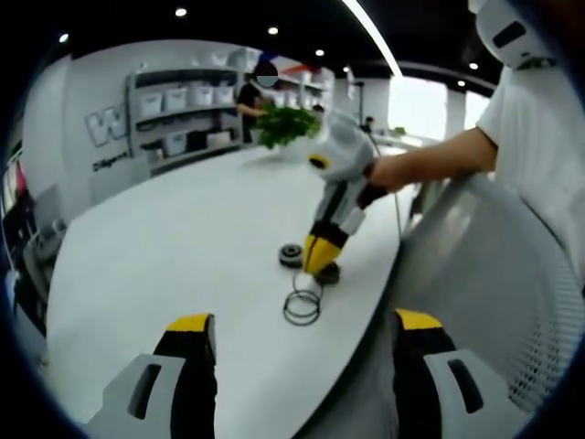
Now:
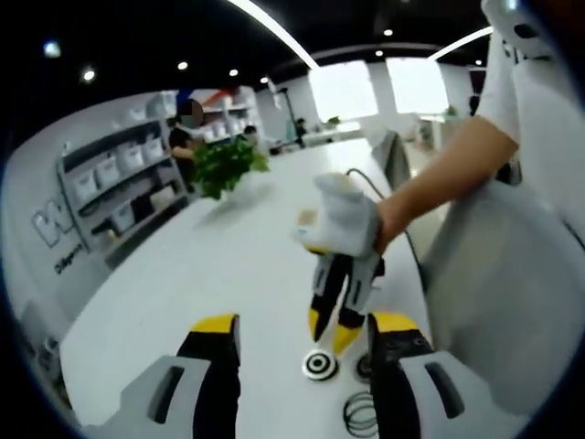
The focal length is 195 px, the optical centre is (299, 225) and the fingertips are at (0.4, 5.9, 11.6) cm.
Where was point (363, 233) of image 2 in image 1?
[355, 154]
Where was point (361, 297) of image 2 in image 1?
[345, 211]
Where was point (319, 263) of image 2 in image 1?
[324, 194]
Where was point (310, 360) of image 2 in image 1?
[286, 247]
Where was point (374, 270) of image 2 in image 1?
[360, 191]
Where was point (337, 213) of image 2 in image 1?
[338, 130]
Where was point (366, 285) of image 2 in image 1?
[351, 201]
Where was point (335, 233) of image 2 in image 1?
[334, 146]
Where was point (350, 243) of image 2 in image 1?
[345, 158]
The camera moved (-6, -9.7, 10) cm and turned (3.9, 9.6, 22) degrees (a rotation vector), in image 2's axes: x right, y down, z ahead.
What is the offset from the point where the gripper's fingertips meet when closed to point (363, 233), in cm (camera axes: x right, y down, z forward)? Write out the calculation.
Same point in image 1: (355, 154)
Lens distortion: small
Corrected for the turn = (355, 154) rotated by (-3.9, -9.6, -22) degrees = (294, 161)
Disparity in y = 161 - 233 = -72 px
Pixels from centre = 161 - 225 = -64 px
Depth = (focal length * move down - pixels from centre * move ahead) / disparity = (195 * (-9.7) - (-64) * 10) / (-72) = (-1891.5 - (-640)) / (-72) = -1251.5 / (-72) = 17.4 cm
Right of the camera ~ 6.0 cm
Down from the camera ~ 0.8 cm
Offset = (right, down, depth) - fingertips = (6.0, 0.8, 17.4) - (0.4, 5.9, 11.6) = (5.6, -5.1, 5.8) cm
Between the fingers? no
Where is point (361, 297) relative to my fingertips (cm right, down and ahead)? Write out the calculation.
Same point in image 1: (345, 211)
Lens distortion: too large to triangulate
Estimated depth ~ 18.8 cm
Right of the camera ~ 6.6 cm
Down from the camera ~ 7.6 cm
Offset = (right, down, depth) - fingertips = (6.6, 7.6, 18.8) - (0.4, 5.9, 11.6) = (6.2, 1.7, 7.2) cm
Between the fingers? no
